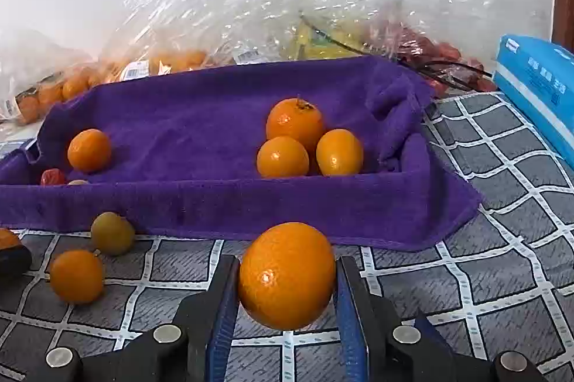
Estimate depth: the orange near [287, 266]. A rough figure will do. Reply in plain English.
About 11 centimetres.

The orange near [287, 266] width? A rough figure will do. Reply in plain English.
That'd be about 3 centimetres.

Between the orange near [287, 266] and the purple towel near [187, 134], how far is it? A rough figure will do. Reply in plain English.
Estimated: 24 centimetres.

